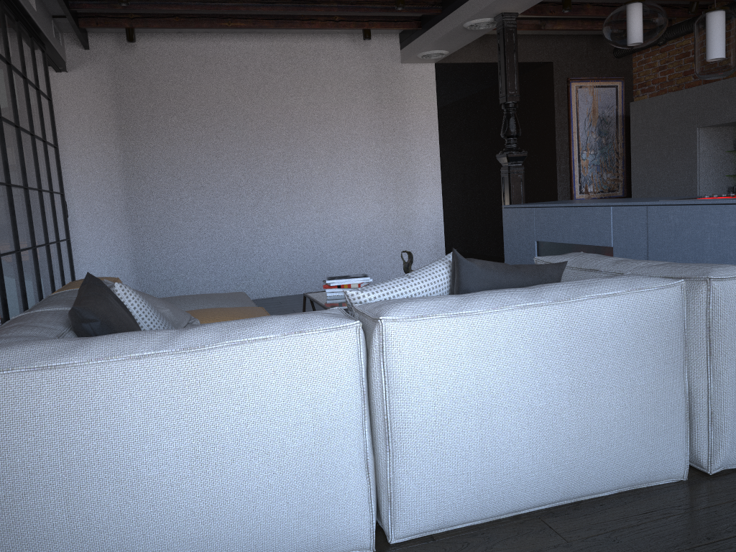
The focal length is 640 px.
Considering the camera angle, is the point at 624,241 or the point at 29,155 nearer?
the point at 624,241

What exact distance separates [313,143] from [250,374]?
5474mm

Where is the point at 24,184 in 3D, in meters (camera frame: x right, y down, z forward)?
(-2.14, -0.60, 3.96)

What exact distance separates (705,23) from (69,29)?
535 centimetres

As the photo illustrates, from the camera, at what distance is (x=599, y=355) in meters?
1.88

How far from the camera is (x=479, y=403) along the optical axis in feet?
5.79

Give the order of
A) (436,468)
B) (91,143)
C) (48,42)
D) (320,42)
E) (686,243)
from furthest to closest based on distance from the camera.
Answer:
1. (320,42)
2. (91,143)
3. (48,42)
4. (686,243)
5. (436,468)

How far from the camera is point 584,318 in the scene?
1876 mm

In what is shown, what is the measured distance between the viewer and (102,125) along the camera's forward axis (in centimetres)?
620

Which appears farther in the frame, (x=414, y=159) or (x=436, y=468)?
(x=414, y=159)

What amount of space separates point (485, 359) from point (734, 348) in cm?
87

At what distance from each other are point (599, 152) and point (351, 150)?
10.2 feet

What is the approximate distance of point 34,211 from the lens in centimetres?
415

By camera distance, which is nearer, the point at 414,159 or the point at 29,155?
the point at 29,155

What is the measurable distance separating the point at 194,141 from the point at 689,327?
5.44 meters

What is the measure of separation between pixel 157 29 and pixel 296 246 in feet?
8.24

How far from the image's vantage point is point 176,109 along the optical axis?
638 centimetres

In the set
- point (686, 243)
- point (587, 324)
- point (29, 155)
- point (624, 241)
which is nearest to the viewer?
point (587, 324)

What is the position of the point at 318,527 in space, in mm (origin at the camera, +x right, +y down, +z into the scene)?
(-130, 653, 1685)

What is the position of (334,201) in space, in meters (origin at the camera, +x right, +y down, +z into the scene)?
(-0.36, -0.85, 6.93)

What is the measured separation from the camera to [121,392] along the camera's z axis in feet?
5.00

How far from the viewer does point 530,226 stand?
477 centimetres

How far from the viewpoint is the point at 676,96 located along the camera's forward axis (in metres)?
6.28
